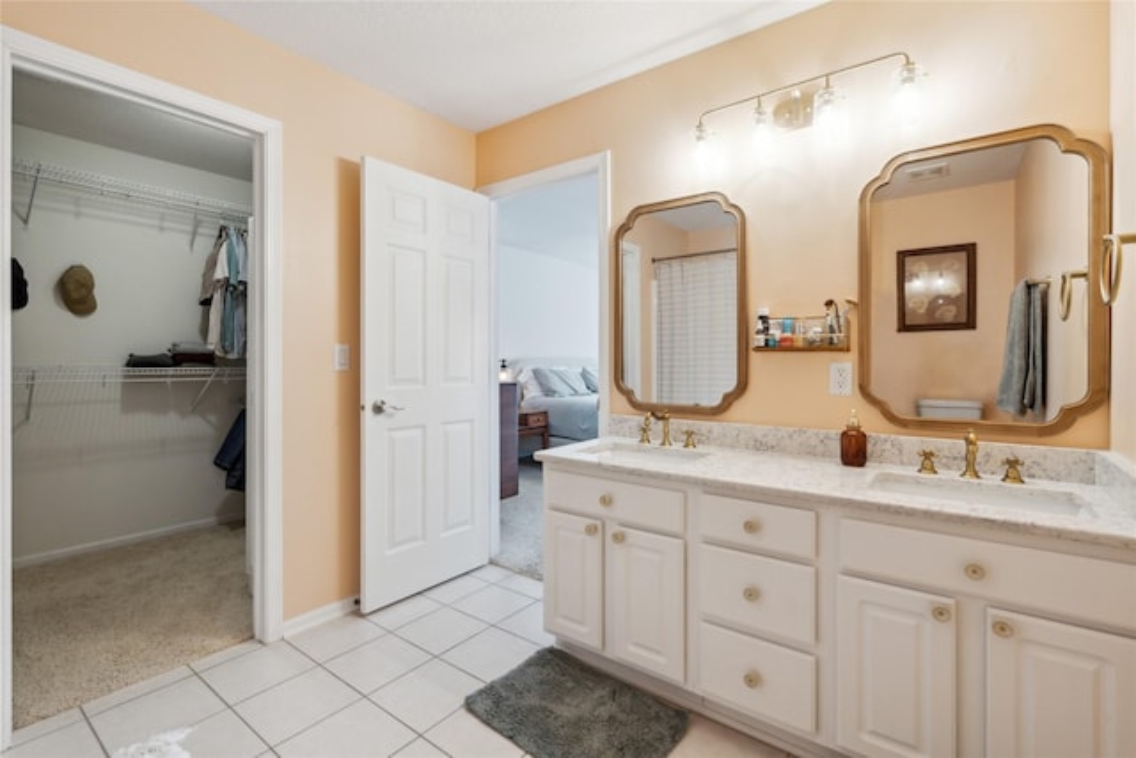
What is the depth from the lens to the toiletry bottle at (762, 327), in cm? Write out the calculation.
Edge pixels: (763, 306), (761, 348)
Actual size across the view ~ 16.2 cm
Apparent size = sqrt((763 - 761)**2 + (348 - 306)**2) = 42 px
Focal length ~ 530 px
Depth = focal length * actual size / apparent size = 530 * 16.2 / 42 = 204.4 cm
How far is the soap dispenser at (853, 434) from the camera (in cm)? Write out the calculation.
Edge pixels: (853, 409), (853, 467)
Actual size across the view ~ 19.5 cm
Apparent size = 467 - 409 = 58 px
Depth = focal length * actual size / apparent size = 530 * 19.5 / 58 = 178.2 cm
